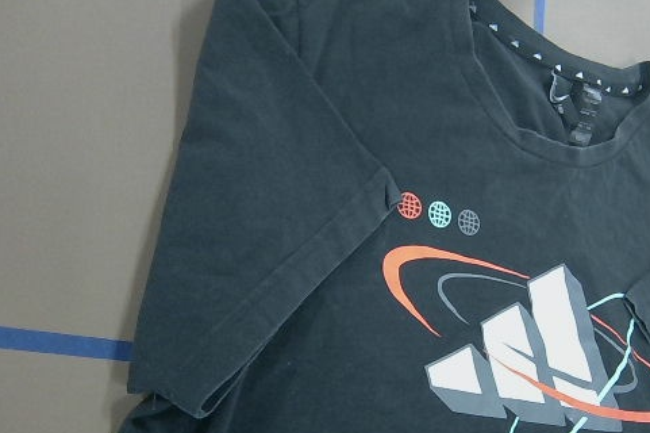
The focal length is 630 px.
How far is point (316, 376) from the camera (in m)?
0.36
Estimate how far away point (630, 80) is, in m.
0.52
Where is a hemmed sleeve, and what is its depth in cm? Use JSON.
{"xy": [276, 194], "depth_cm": 36.2}
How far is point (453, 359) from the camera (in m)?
0.40
